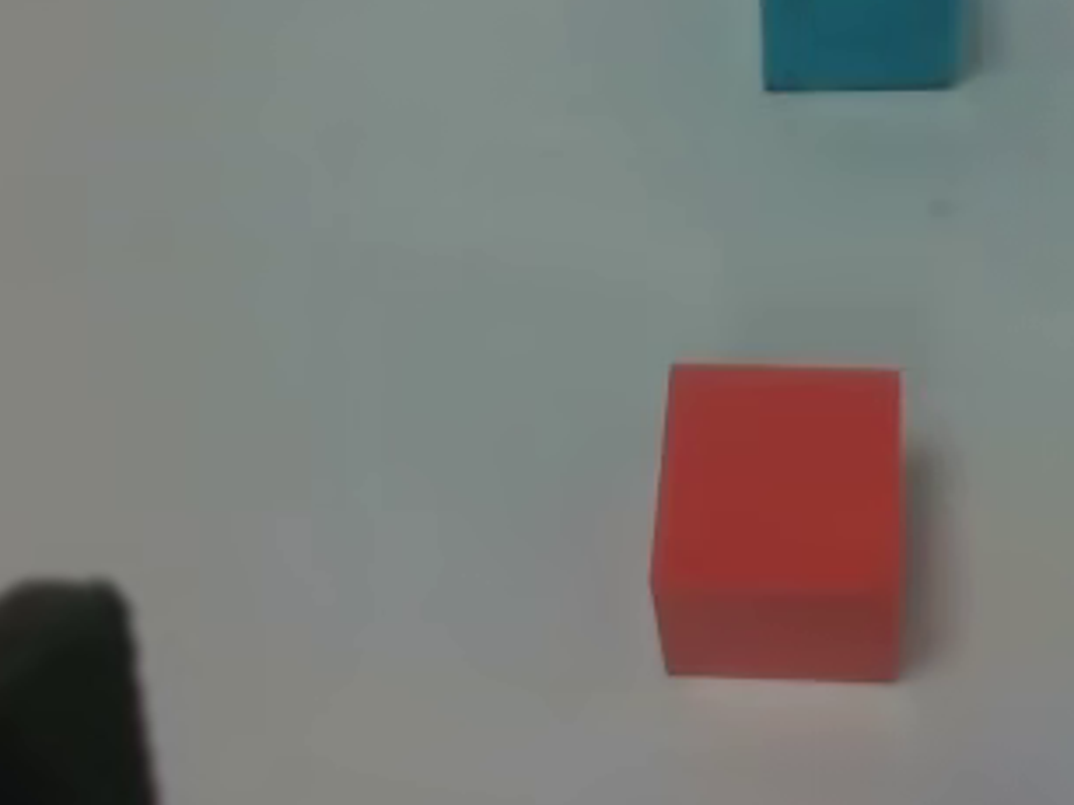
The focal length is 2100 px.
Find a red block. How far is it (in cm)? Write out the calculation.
Location: (778, 547)
Edges: (774, 678), (785, 370)
Apparent size = sqrt((785 - 774)**2 + (678 - 370)**2) = 308 px
Actual size ~ 4.9 cm
Distance from the camera = focal length * actual size / apparent size = 2100 * 4.9 / 308 = 33.4 cm
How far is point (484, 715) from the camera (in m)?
0.341
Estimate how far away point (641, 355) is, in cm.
38.1
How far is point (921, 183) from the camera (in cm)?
40.4
